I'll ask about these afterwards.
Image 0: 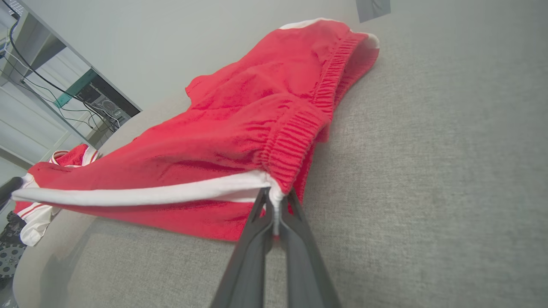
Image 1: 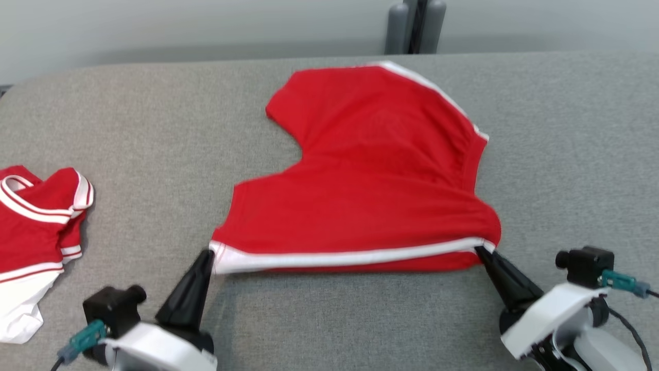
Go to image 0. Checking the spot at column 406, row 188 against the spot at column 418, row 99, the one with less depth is the spot at column 406, row 188.
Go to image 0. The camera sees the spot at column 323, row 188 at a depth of 13.2 cm.
